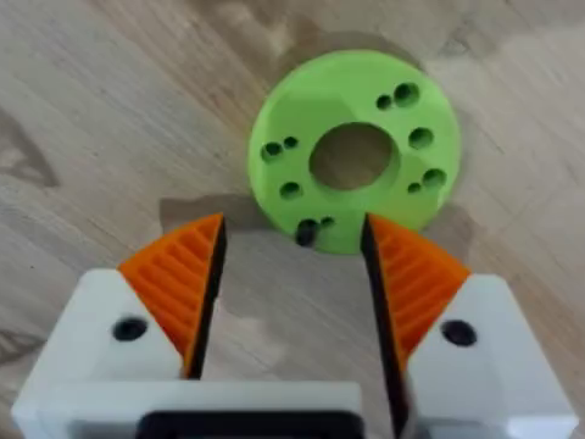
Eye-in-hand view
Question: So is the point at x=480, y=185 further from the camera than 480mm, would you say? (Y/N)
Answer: N

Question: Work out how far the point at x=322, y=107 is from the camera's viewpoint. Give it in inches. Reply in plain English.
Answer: The z-distance from the camera to the point at x=322, y=107 is 7.5in.

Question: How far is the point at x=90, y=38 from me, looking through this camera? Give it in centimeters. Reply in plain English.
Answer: In this image, the depth of the point at x=90, y=38 is roughly 18.0cm.

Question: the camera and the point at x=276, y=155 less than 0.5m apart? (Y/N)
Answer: Y

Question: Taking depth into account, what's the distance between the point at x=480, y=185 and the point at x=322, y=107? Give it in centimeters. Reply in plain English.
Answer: The estimated distance from the point at x=322, y=107 to the point at x=480, y=185 is 8.6cm.

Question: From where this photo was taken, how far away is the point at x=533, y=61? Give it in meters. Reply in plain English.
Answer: From where the picture was taken, the point at x=533, y=61 is about 0.188m away.

